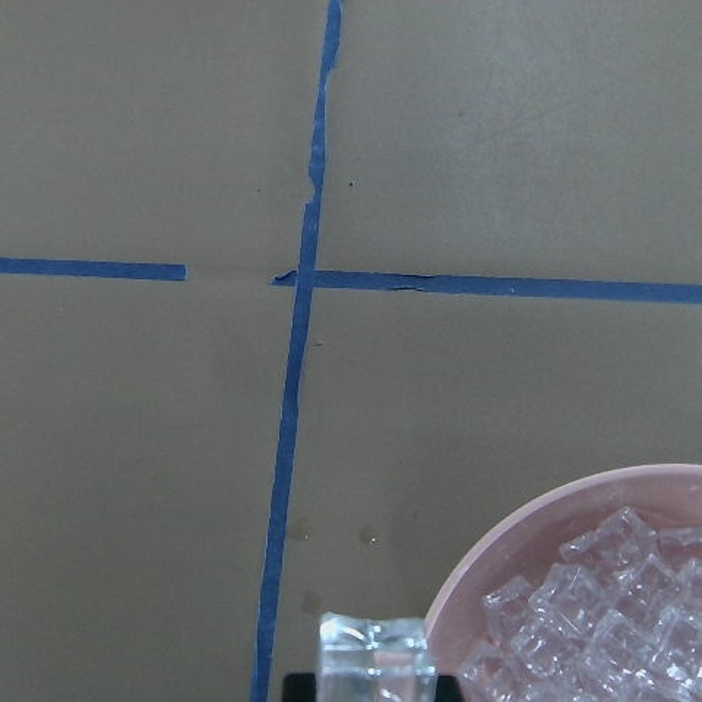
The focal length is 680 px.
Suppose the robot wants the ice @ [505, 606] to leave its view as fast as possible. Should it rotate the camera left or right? Left.
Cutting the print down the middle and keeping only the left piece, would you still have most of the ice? No.
